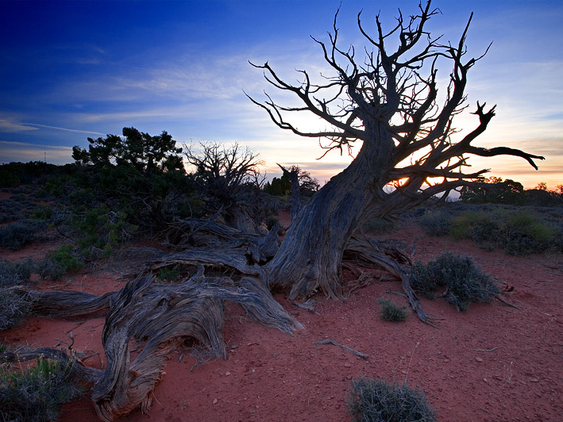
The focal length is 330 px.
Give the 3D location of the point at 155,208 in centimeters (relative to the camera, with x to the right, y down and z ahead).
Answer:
(-372, -8, 956)

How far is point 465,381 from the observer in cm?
358

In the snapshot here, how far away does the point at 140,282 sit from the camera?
437 centimetres

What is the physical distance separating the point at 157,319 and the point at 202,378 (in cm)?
104

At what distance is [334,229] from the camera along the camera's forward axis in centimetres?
606

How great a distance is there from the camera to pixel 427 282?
6.14 meters

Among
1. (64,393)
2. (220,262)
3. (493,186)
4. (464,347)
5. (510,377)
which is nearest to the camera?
(64,393)

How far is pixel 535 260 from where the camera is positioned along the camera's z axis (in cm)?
868

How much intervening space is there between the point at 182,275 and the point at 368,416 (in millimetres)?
5216

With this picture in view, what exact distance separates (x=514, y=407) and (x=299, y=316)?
2.84 meters

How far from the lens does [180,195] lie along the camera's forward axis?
998cm

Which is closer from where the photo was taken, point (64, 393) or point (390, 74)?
point (64, 393)

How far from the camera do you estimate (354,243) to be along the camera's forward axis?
7.21 metres

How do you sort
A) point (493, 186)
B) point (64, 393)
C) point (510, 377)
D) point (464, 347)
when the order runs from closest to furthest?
point (64, 393) < point (510, 377) < point (464, 347) < point (493, 186)

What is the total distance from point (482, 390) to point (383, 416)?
56.8 inches

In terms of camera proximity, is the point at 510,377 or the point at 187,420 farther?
the point at 510,377

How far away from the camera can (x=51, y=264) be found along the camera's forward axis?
7.14m

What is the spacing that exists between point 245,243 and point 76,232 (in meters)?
5.92

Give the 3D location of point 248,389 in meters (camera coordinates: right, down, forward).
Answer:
(-0.35, 1.89, 3.46)

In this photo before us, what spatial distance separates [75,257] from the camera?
295 inches

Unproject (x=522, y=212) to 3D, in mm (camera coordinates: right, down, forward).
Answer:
(7239, 61, 10129)

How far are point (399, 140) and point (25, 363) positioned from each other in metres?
5.89

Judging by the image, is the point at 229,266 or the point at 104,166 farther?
the point at 104,166
